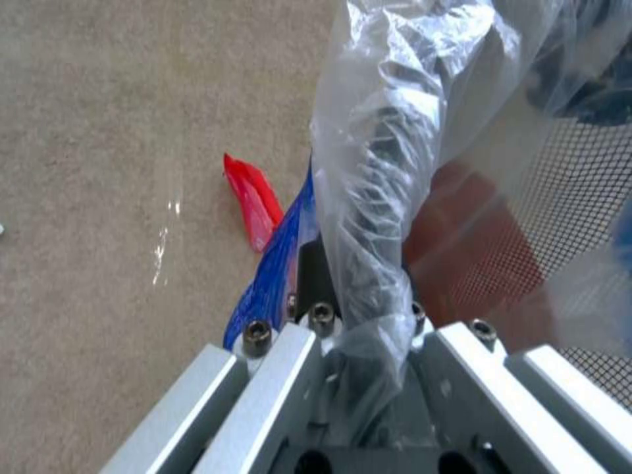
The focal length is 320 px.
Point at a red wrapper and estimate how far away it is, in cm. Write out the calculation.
Location: (253, 201)
Endpoints: (239, 204), (273, 192)
Span in pixels = sqrt((273 - 239)**2 + (204 - 192)**2) = 36 px
True span ~ 5.4 cm
Distance = focal length * true span / span in pixels = 320 * 5.4 / 36 = 48.0 cm
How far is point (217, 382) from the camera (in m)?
0.074
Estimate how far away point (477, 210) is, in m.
0.201
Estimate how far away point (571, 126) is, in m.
0.161
